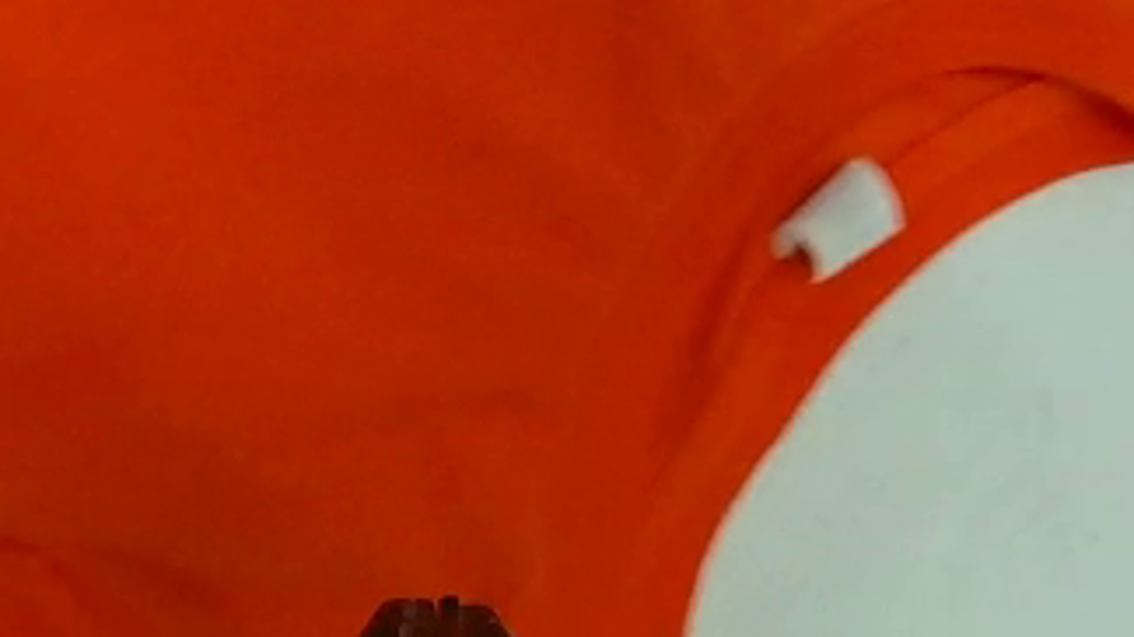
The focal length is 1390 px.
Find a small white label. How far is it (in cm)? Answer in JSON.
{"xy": [834, 218], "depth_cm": 31.6}
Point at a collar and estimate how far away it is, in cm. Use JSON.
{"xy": [866, 96], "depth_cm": 30.7}
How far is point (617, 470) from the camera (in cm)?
30.9
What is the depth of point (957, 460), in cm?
35.3
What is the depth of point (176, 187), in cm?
25.4
